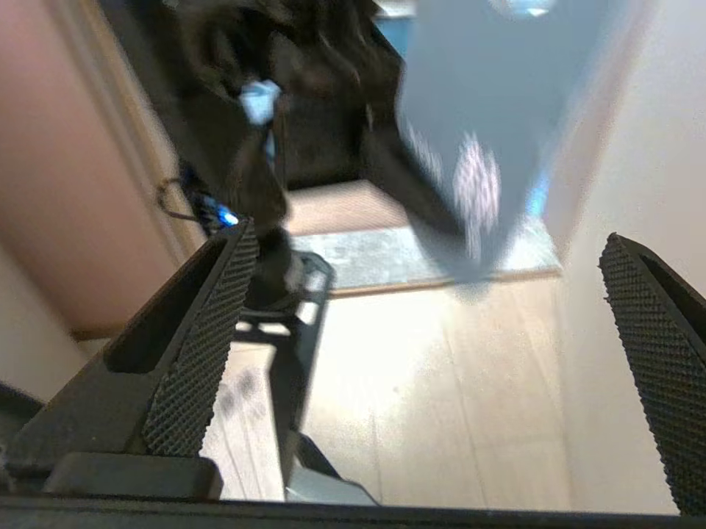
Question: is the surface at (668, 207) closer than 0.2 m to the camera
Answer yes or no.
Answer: No

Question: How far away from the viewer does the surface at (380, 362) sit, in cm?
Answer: 115.4 cm

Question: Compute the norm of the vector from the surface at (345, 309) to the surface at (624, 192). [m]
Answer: 0.788 m

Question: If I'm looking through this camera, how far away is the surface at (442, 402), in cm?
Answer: 103.8 cm

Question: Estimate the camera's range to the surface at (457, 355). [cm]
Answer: 111.5 cm

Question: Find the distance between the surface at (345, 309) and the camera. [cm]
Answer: 130.4 cm

